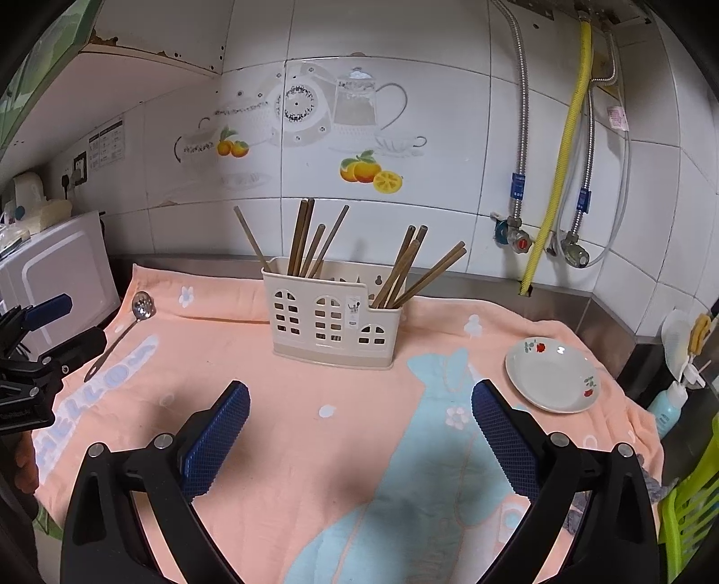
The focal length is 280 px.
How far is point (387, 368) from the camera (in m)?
0.415
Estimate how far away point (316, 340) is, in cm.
39.6
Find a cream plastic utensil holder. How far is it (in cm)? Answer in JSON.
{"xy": [326, 321], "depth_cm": 37.6}
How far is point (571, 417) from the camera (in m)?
0.301
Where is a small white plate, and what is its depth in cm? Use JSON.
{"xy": [548, 372], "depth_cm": 39.0}
